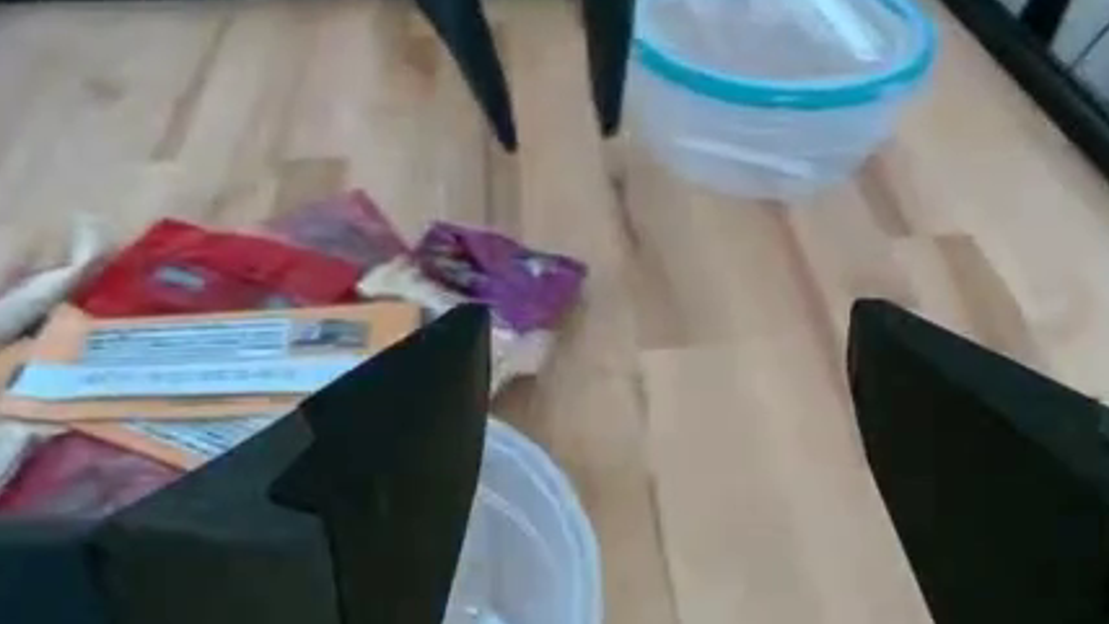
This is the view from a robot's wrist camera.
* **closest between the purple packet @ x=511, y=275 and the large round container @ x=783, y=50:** purple packet
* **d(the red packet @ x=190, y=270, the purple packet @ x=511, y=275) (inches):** 5.6
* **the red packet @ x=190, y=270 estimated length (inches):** 4.4
